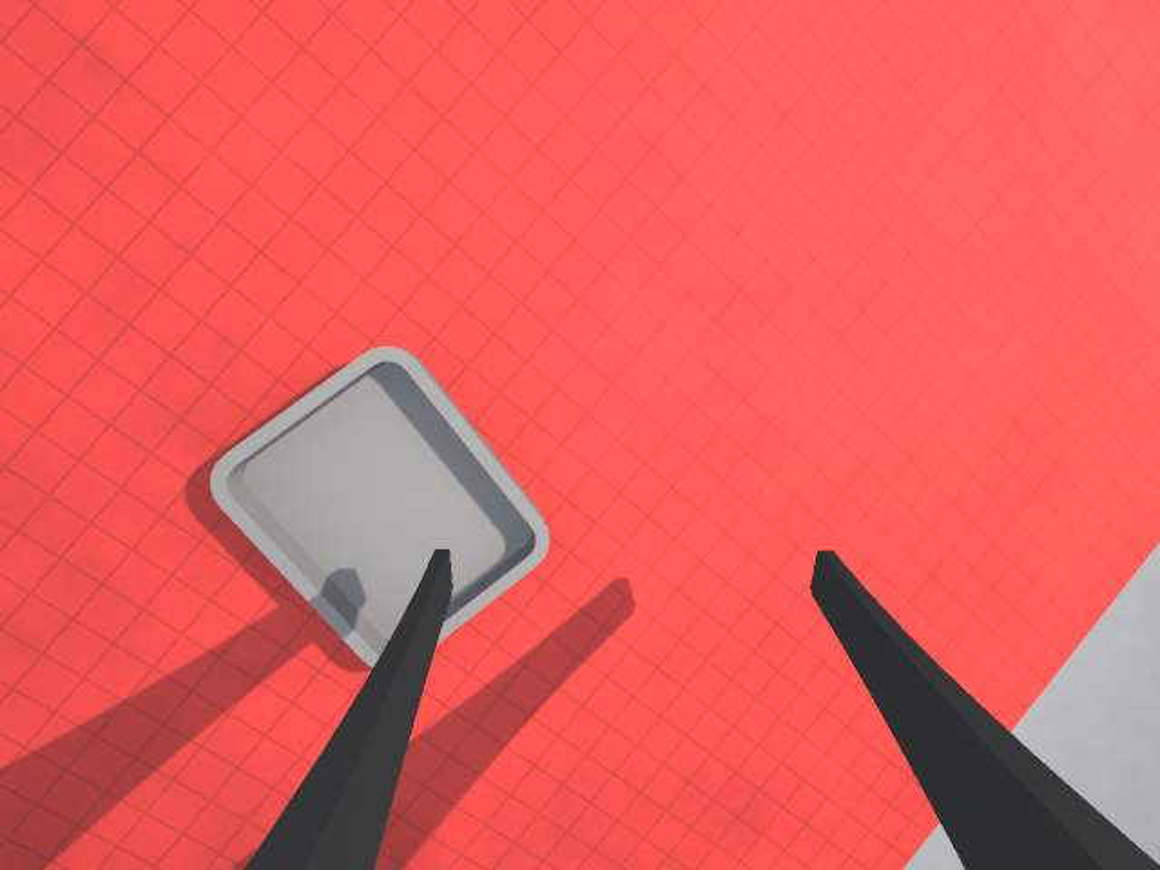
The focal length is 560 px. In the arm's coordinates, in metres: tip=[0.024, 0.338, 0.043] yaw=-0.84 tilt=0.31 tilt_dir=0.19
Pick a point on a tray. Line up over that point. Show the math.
Tray: pixel (379, 499)
Going straight down, the gripper lands at: (597, 523)
Offset right in the image ~ -0.079 m
Offset up in the image ~ 0.012 m
Image right, in the arm's axes = (cos(yaw), sin(yaw)) = (cos(-0.84), sin(-0.84)) = (0.667, -0.745)
Image up, in the arm's axes = (-sin(yaw), cos(yaw)) = (0.745, 0.667)
Move = offset right * image right + offset up * image up = -0.079 * (0.667, -0.745) + 0.012 * (0.745, 0.667) = (-0.044, 0.067) m
Target = tip + move = (0.024, 0.338) + (-0.044, 0.067) = (-0.020, 0.405) m
Length of the move = sqrt((-0.044)**2 + 0.067**2) = 0.080 m
Lined up to begin with (within 0.02 m)? 0.080 >= 0.02, so no
